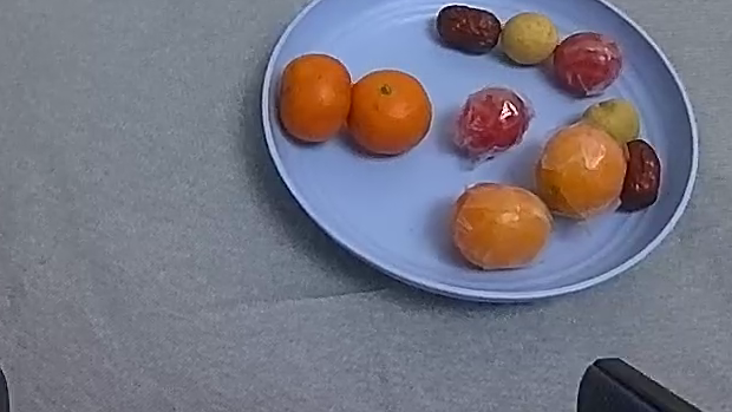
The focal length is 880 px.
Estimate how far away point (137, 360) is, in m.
0.329
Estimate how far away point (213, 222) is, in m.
0.368
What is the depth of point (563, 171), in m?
0.351
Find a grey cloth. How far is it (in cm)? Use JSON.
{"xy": [113, 189], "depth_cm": 37.0}
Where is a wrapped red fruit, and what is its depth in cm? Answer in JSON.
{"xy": [492, 118], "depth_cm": 37.4}
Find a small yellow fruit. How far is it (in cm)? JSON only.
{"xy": [524, 38], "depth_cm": 41.2}
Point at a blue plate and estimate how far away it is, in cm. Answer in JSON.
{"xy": [327, 180], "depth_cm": 37.9}
